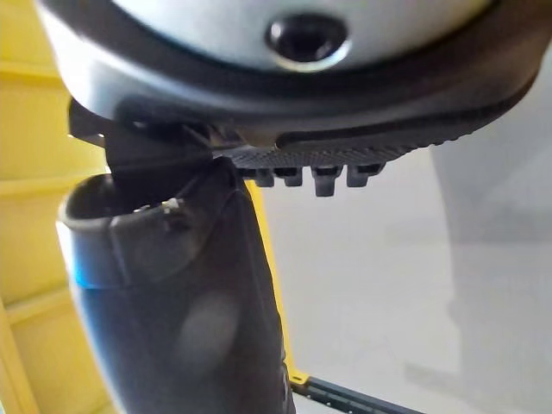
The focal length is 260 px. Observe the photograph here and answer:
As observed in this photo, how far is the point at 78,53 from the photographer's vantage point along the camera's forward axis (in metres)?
0.049

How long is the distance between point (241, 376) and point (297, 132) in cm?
6.4

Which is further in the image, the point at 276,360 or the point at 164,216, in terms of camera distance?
the point at 276,360

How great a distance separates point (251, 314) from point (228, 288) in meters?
0.012

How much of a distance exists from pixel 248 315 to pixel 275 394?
3.5cm

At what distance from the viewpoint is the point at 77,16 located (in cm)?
4.6

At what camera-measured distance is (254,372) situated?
2.86 inches

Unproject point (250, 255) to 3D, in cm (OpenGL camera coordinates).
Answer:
(-0.8, -1.2, -6.7)

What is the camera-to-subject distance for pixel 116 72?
49mm

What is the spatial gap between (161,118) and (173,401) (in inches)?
2.56

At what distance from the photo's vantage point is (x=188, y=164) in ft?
0.185

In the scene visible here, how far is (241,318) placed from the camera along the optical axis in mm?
67

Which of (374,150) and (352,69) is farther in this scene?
(374,150)

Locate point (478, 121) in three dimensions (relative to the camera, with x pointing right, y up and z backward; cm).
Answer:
(4.6, 2.1, -6.1)

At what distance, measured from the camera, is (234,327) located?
6.5 cm

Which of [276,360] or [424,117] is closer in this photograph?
[424,117]

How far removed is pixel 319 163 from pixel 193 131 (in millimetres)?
43

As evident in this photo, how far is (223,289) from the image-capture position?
61 mm

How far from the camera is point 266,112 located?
0.185 feet

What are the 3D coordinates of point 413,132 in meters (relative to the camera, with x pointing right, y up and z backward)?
(0.031, 0.019, -0.062)
